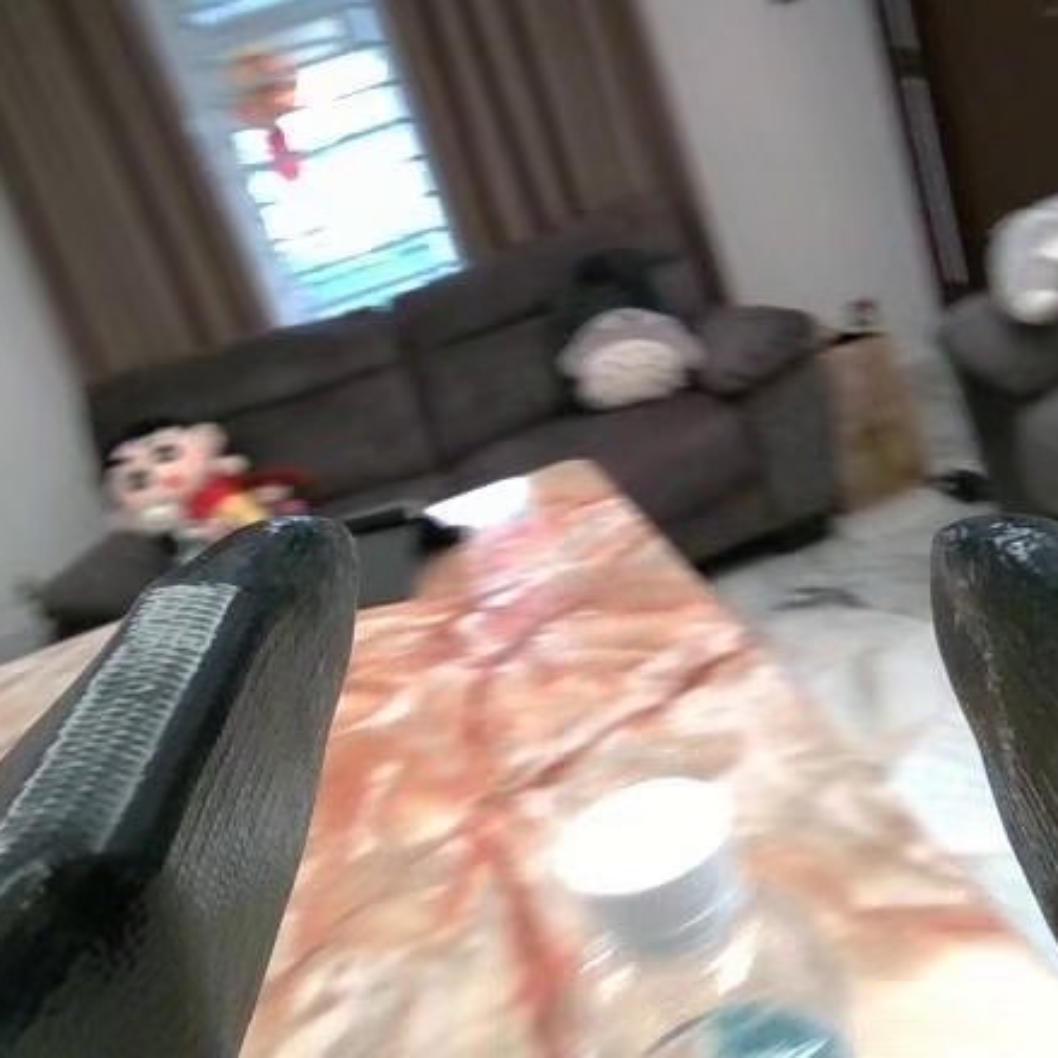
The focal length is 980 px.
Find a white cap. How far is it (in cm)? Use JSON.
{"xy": [647, 859], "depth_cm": 16.9}
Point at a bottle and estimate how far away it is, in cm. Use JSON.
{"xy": [700, 972], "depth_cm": 16.9}
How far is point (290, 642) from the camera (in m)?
0.078
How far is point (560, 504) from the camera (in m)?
0.850
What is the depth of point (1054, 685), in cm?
7.5
